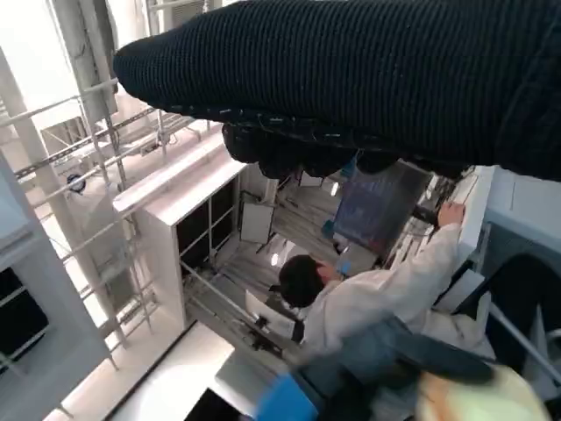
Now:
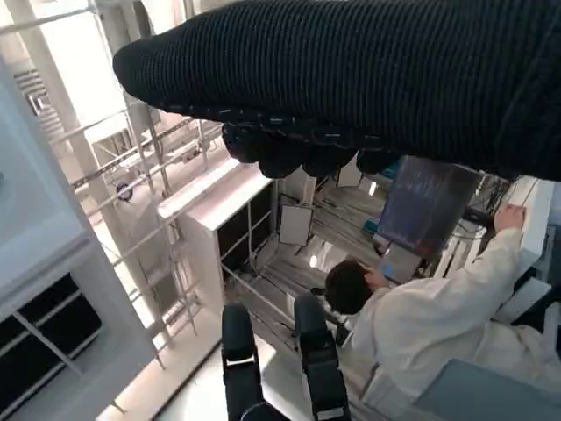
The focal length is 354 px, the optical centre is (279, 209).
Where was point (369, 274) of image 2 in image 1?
[322, 267]
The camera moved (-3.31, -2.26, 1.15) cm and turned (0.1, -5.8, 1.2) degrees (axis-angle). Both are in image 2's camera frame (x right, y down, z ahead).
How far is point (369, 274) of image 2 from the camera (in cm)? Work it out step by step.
Same point in image 1: (322, 267)
Lens distortion: small
Corrected for the turn = (322, 267) rotated by (-0.1, 5.8, -1.2) degrees = (360, 267)
Parallax in x = 360 - 369 = -9 px, too small to triangulate
Depth: about 139.7 cm
